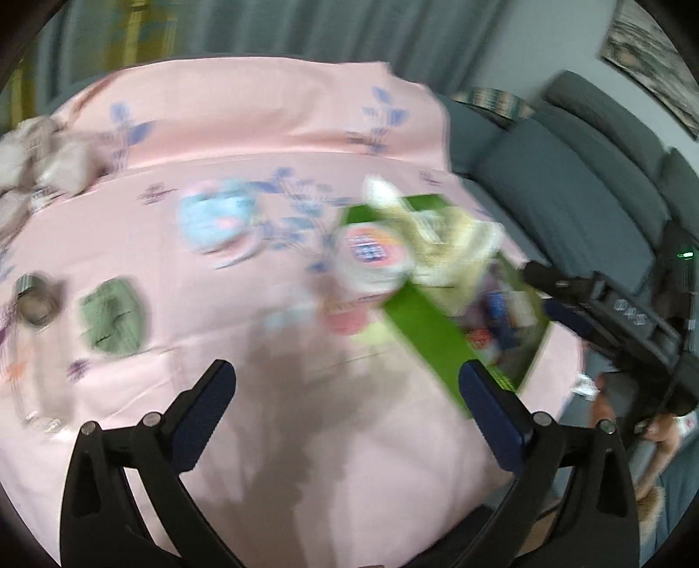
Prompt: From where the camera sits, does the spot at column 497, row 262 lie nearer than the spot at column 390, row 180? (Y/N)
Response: Y

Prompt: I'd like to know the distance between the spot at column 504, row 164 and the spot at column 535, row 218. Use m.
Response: 0.210

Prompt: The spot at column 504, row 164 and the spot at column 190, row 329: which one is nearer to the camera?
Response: spot at column 190, row 329

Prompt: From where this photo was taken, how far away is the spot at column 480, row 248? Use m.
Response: 0.310

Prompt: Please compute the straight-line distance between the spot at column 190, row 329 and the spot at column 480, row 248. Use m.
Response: 0.344

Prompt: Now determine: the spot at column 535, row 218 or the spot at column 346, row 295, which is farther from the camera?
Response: spot at column 535, row 218

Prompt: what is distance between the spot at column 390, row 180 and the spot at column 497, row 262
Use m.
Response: 0.289

